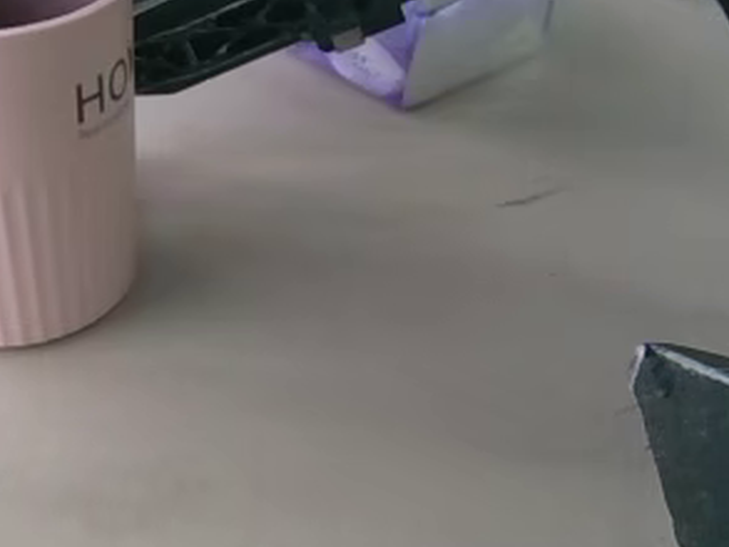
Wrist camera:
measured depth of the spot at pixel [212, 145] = 14.1 inches
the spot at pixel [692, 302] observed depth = 12.3 inches
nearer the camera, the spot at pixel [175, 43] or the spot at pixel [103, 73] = The spot at pixel [103, 73]
